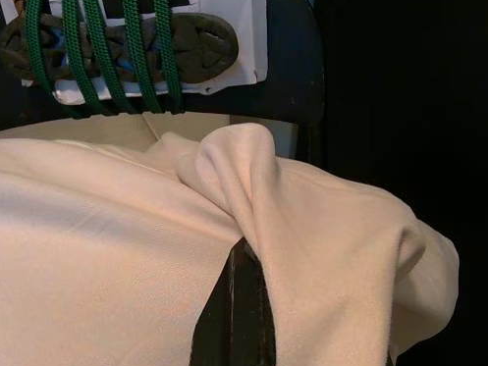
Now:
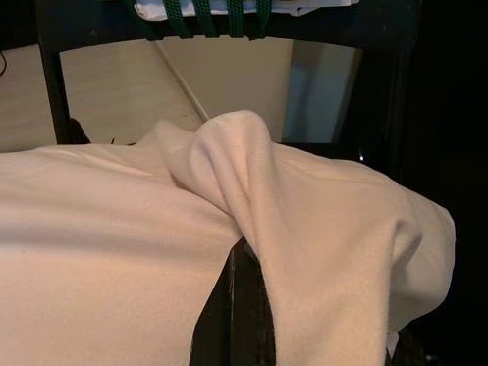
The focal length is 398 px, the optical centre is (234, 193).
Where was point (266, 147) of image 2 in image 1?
on the gripper
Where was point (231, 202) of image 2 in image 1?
moved
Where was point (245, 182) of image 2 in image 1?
moved
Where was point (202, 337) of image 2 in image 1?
on the gripper
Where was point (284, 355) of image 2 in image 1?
on the gripper
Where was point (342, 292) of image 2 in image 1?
on the gripper
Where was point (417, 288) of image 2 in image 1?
on the gripper
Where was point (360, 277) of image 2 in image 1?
on the gripper
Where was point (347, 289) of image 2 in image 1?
on the gripper
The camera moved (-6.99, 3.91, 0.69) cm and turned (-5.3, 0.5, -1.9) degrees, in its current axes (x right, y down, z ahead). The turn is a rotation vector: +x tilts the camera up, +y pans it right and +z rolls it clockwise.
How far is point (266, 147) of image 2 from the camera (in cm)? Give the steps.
Same point in image 1: it moves with the camera, so can't triangulate
Estimated depth ≈ 11.3 cm
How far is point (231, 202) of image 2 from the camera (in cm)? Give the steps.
Same point in image 1: it moved, so can't triangulate
Estimated depth ≈ 10.4 cm
